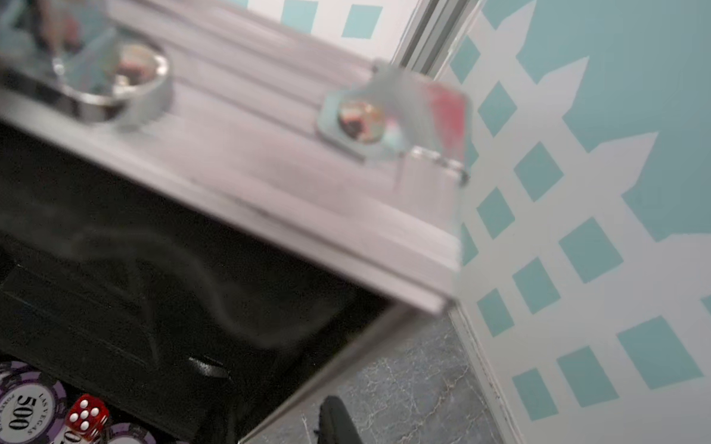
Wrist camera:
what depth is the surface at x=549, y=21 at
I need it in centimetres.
I'd say 30.6 centimetres.
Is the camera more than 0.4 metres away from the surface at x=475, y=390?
no
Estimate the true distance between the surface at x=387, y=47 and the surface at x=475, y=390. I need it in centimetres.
The distance is about 29.1 centimetres.
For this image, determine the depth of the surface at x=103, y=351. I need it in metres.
0.192 metres from the camera.
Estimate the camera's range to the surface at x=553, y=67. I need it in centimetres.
Close to 30.6 centimetres.
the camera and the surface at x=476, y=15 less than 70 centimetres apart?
yes
